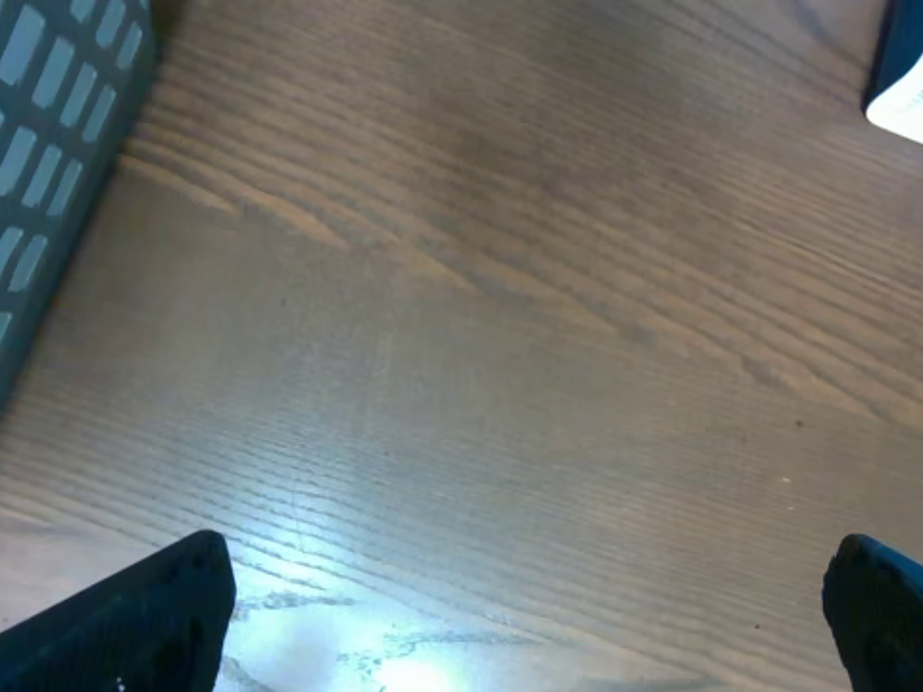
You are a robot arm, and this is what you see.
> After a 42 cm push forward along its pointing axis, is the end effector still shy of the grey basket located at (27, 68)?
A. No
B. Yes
A.
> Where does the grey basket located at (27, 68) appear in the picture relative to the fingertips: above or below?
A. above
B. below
A.
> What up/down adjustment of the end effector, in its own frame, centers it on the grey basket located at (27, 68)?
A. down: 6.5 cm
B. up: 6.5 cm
B.
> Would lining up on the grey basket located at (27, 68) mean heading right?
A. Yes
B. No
B.
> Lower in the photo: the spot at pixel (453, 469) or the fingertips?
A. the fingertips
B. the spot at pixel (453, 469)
A.
